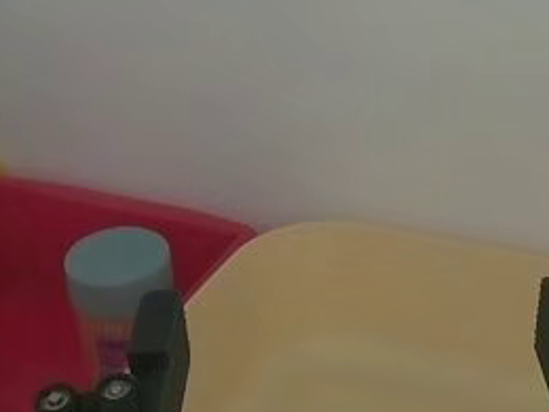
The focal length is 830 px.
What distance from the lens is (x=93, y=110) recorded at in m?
0.49

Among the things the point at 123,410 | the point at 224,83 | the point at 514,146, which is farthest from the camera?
the point at 224,83

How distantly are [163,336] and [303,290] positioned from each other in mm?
287

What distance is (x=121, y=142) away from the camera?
494 millimetres

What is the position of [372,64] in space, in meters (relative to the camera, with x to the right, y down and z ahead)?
(0.048, -0.070, 0.404)

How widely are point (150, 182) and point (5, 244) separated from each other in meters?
0.10

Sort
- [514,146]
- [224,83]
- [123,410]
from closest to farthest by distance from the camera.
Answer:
1. [123,410]
2. [514,146]
3. [224,83]

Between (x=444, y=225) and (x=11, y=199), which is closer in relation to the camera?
(x=444, y=225)

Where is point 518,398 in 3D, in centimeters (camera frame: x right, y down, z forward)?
(12.4, 9.7, 41.9)

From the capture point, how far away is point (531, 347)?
0.42m

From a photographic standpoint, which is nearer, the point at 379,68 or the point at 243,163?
the point at 379,68

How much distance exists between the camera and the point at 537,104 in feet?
1.23

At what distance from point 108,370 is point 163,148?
13.5 cm

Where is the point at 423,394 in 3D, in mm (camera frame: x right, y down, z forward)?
(77, 97, 430)

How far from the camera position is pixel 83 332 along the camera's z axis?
1.332 ft

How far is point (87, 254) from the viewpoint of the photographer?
16.01 inches

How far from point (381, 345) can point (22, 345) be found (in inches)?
7.87

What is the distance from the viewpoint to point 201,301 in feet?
1.28

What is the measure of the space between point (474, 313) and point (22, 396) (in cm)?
23.7

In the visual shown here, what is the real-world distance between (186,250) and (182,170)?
0.166 feet

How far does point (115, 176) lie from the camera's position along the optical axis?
507 mm

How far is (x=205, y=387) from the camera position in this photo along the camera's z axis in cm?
40.7

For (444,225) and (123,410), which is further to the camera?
(444,225)
